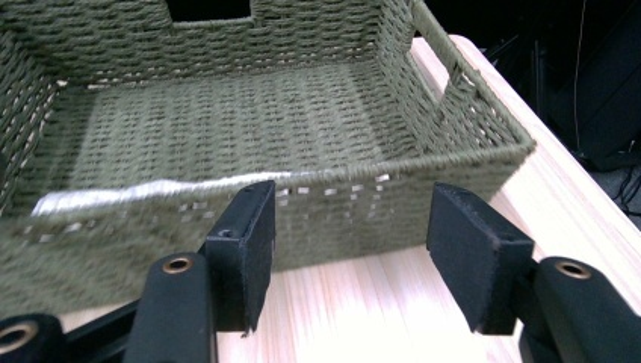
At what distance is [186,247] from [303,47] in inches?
11.29

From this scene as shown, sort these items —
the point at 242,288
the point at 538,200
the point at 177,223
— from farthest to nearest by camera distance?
the point at 538,200
the point at 177,223
the point at 242,288

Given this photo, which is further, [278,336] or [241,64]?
[241,64]

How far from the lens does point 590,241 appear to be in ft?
0.917

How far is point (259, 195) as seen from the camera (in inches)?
3.39

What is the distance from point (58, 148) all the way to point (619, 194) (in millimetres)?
1471

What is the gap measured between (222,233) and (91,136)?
34.7 centimetres

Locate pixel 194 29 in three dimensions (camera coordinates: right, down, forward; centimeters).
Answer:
(-13.3, -16.0, 34.5)

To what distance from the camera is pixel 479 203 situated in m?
0.084

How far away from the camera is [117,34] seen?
1.078ft

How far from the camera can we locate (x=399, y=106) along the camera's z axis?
1.187 feet

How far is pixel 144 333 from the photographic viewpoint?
0.048 m

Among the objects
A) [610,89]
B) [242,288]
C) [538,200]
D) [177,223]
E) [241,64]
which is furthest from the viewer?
[610,89]

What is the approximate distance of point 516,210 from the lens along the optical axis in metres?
0.297

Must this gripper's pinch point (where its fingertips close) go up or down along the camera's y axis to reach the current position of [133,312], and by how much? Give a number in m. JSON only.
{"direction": "down", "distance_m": 0.019}

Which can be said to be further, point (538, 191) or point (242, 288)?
point (538, 191)

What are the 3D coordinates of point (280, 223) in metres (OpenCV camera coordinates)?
(-0.023, 0.025, 0.195)

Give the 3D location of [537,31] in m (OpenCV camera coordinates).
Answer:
(0.745, -0.515, 1.116)

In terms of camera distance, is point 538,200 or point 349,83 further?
point 349,83

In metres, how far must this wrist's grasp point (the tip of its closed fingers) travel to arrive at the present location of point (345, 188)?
0.065

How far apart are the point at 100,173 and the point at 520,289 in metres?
0.349

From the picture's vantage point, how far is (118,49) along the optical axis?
34.2 centimetres

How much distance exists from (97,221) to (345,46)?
0.336 m

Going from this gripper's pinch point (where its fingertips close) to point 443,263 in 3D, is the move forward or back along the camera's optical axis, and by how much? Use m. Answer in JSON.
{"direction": "back", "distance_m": 0.020}

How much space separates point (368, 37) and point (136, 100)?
0.278 m

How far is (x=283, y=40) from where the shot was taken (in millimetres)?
376

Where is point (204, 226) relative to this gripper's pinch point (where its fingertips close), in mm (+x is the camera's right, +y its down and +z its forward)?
(-71, 18, 65)
